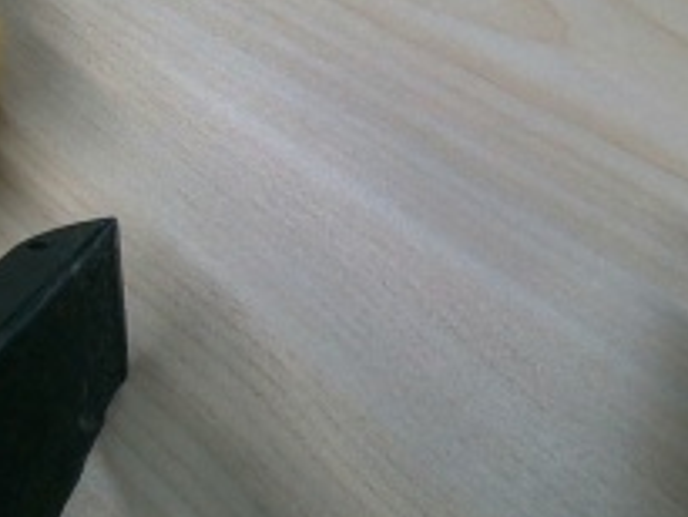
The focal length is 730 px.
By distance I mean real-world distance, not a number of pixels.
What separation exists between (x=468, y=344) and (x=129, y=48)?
0.254ft

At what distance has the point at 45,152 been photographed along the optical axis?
0.118m

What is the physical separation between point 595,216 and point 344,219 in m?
0.039

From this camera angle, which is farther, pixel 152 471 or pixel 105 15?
pixel 105 15

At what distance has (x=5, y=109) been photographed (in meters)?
0.122

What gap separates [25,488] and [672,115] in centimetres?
10.8

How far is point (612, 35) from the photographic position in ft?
0.416

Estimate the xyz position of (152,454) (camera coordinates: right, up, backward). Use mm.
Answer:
(-25, -26, -99)

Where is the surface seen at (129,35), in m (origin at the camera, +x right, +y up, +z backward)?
(-0.038, 0.040, -0.128)

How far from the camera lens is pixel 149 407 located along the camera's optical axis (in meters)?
0.101

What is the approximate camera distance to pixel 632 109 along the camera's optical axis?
0.120m

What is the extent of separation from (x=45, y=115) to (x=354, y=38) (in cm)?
5.4

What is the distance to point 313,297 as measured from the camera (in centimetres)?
10.7

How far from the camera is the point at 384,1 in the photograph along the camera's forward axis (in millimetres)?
130

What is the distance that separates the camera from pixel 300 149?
0.118 m

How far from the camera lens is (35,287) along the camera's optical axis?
71mm

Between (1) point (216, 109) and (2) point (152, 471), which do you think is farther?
(1) point (216, 109)

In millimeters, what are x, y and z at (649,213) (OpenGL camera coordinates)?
(48, 7, -113)

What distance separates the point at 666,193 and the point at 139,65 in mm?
90

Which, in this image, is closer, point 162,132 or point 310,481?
point 310,481

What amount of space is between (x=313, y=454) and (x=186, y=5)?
83mm
